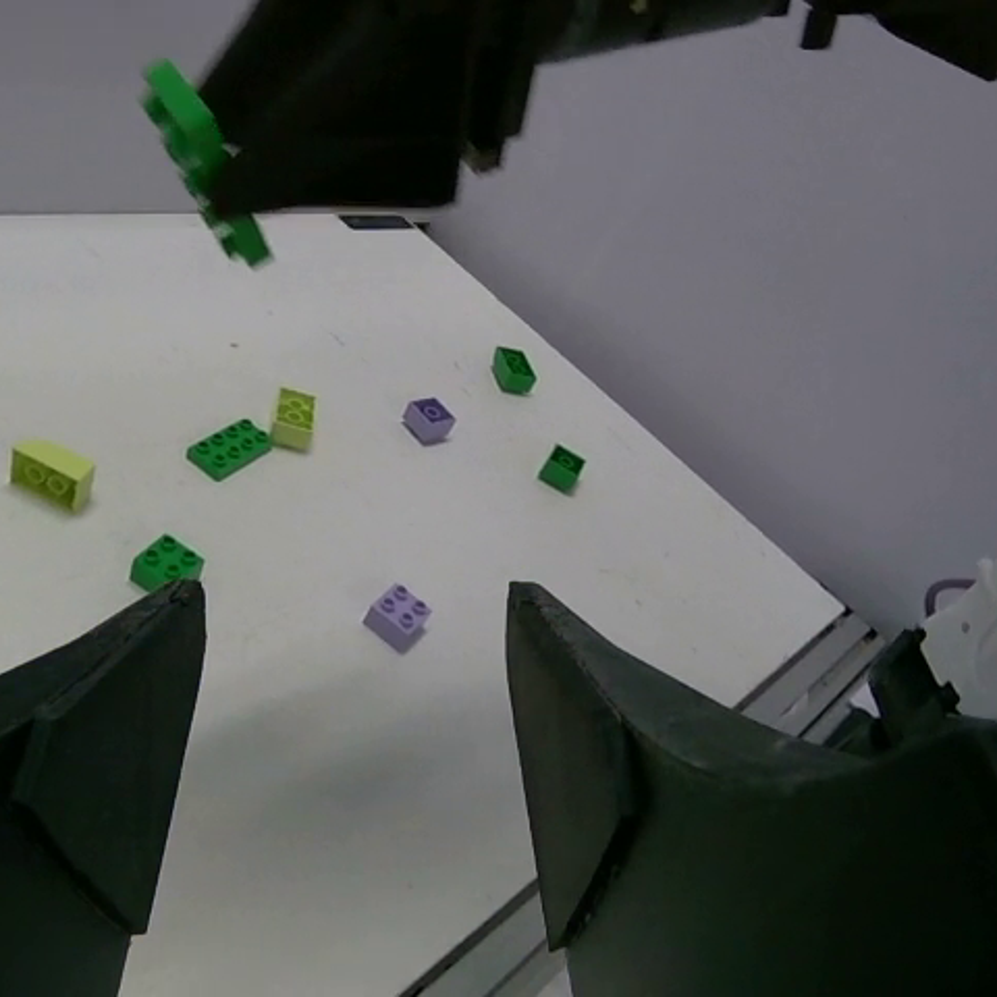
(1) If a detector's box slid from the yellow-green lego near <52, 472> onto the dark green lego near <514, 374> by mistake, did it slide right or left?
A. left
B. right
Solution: B
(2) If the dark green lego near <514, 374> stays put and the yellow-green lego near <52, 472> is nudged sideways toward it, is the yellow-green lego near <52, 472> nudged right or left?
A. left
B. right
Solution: B
